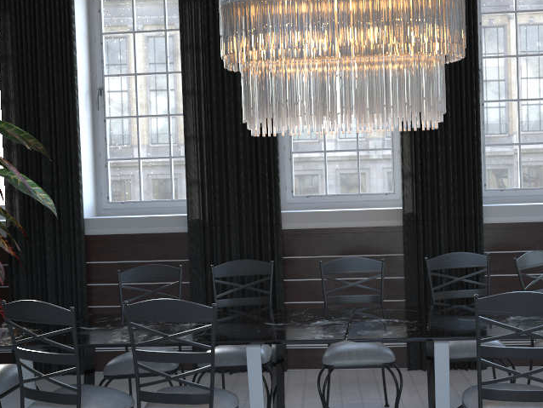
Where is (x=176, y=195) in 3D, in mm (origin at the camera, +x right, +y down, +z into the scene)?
(-775, -70, 6292)

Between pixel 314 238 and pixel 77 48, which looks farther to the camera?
pixel 77 48

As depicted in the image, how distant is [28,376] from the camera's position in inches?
149

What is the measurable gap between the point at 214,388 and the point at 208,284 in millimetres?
2211

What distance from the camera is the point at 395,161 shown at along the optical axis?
5944 millimetres

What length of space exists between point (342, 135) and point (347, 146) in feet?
0.34

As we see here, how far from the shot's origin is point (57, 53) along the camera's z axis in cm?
599

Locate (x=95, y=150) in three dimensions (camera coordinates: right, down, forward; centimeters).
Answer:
(-144, -44, 638)

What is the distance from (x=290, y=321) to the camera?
13.1 feet

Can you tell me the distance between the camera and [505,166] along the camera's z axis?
5.83m

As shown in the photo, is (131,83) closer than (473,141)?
No

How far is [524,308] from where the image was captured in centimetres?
300

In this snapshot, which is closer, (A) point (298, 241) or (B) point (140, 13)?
(A) point (298, 241)

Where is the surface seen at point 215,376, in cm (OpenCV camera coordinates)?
(-42, 130, 575)

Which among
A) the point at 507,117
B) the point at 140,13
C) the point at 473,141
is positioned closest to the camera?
the point at 473,141

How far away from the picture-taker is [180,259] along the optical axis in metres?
5.93

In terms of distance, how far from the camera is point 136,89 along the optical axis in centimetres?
630

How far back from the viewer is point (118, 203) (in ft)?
20.8

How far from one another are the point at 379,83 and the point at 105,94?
3.27 meters

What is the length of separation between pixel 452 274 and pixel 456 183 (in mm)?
676

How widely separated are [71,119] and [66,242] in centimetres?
95

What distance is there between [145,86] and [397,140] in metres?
2.11

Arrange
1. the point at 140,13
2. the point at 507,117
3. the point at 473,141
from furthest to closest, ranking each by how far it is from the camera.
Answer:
the point at 140,13
the point at 507,117
the point at 473,141
